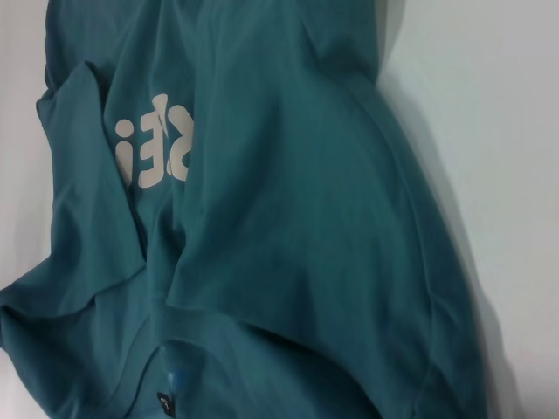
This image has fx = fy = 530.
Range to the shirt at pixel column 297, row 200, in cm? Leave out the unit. 25.7
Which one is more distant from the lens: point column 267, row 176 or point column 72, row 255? point column 72, row 255
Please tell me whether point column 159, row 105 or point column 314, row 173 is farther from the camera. point column 159, row 105
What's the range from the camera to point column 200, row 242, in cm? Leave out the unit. 28.0
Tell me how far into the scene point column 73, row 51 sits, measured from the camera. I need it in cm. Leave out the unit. 49.0
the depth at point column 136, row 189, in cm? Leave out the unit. 39.3
